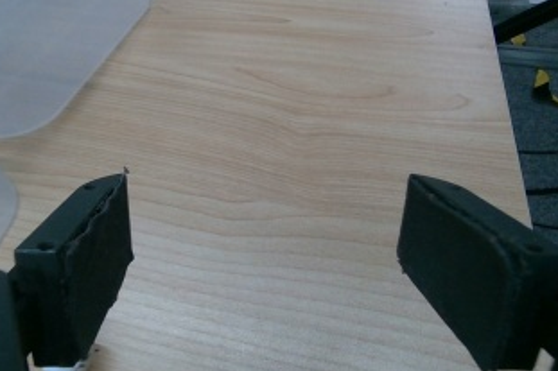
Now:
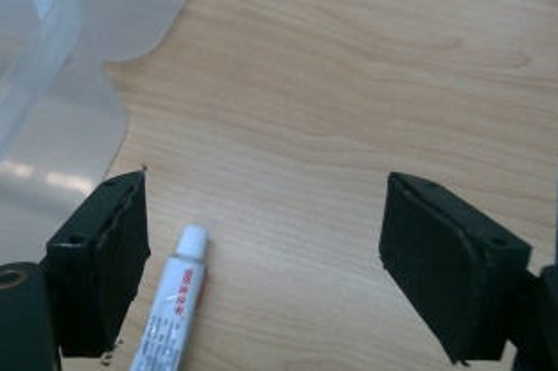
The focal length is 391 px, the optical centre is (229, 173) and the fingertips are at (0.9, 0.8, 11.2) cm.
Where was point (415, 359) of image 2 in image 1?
out of view
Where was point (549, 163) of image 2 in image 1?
[518, 211]
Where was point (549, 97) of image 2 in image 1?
[500, 137]
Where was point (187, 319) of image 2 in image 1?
out of view
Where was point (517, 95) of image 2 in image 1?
[464, 138]
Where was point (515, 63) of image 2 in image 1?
[455, 105]
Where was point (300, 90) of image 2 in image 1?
[219, 154]
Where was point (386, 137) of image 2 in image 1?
[320, 197]
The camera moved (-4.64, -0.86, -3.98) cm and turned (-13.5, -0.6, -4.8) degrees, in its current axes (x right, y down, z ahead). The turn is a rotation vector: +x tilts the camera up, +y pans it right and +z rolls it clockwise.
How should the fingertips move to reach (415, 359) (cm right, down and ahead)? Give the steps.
Match in image 1: out of view, so can't triangulate
Depth ≈ 19.1 cm
Right of the camera ≈ 9.2 cm
Down from the camera ≈ 9.2 cm
Offset = (right, down, depth) - fingertips = (9.2, 9.2, 19.1) - (0.9, 0.8, 11.2) = (8.3, 8.4, 7.9) cm
Would closing now pinch that exact spot? no
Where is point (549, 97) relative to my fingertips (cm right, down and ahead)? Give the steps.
Match in image 1: (500, 137)
Lens distortion: small
Corrected for the turn = (500, 137) rotated by (13.5, 0.6, 4.8) degrees = (525, 65)
Parallax in y = 65 - 97 = -32 px
Pixels from centre = 65 - 173 = -108 px
Depth = (focal length * move down - pixels from centre * move ahead) / parallax = (391 * (-0.86) - (-108) * (-3.98)) / (-32) = (-336.26 - 429.84) / (-32) = -766.1 / (-32) = 23.9 cm
Right of the camera ≈ 19.8 cm
Down from the camera ≈ -4.7 cm
Offset = (right, down, depth) - fingertips = (19.8, -4.7, 23.9) - (0.9, 0.8, 11.2) = (18.9, -5.5, 12.7) cm
Would closing now pinch that exact spot? no
